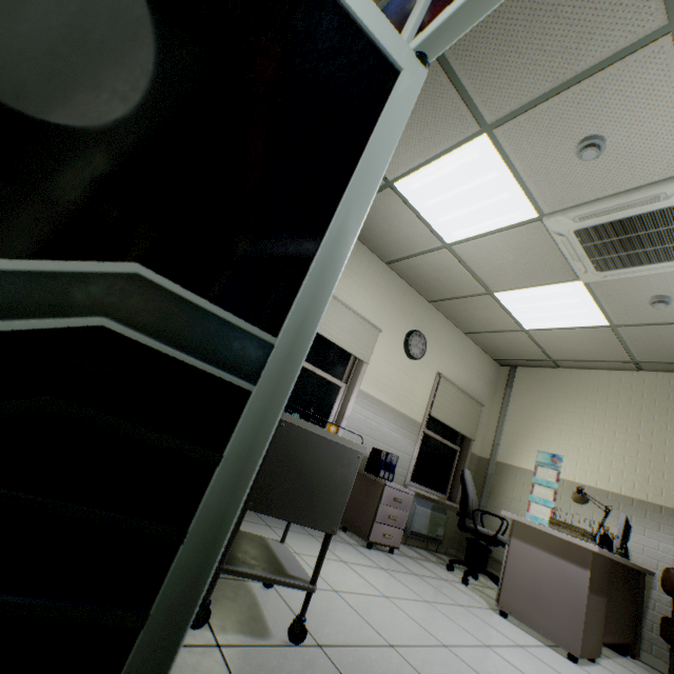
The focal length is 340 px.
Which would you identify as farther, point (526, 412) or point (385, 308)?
point (526, 412)

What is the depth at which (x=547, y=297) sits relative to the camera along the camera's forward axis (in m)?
3.98

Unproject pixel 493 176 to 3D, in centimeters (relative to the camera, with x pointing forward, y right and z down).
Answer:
(281, 131, -134)

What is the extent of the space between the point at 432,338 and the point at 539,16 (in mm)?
3785

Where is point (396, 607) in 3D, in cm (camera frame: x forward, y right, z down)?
(230, 41, 184)

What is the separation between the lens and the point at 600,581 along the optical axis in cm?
292

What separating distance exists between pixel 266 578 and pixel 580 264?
11.9 ft

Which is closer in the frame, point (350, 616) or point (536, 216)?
point (350, 616)

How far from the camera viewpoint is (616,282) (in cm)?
337

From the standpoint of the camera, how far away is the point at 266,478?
1.45 metres

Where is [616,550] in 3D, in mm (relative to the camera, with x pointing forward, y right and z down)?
(3945, 3273, 2497)

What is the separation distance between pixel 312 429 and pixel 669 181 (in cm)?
295

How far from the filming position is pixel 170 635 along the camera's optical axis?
0.60 metres

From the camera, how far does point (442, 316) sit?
5336 millimetres

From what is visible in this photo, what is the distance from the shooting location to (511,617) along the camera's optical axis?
10.4ft

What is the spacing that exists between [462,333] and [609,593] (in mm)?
3525

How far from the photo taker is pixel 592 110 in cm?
214

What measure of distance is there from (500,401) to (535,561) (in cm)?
320

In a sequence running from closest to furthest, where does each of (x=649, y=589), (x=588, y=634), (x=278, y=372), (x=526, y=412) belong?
(x=278, y=372)
(x=588, y=634)
(x=649, y=589)
(x=526, y=412)

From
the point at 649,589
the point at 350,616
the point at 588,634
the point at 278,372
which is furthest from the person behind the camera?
the point at 649,589

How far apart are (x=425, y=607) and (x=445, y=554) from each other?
3.09 m

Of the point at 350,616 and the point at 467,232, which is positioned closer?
the point at 350,616

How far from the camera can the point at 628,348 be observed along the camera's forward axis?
4316 millimetres
